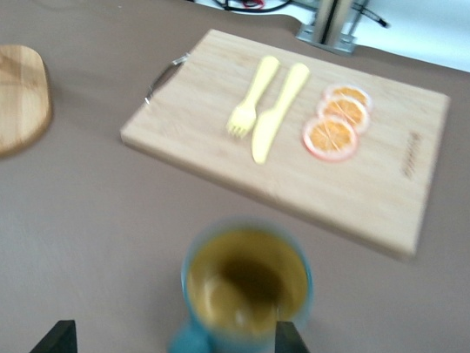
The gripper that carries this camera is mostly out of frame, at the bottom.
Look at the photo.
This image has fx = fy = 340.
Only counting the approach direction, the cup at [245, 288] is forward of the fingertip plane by 12.2 centimetres.
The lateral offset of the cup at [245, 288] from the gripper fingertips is 5.2 centimetres right.
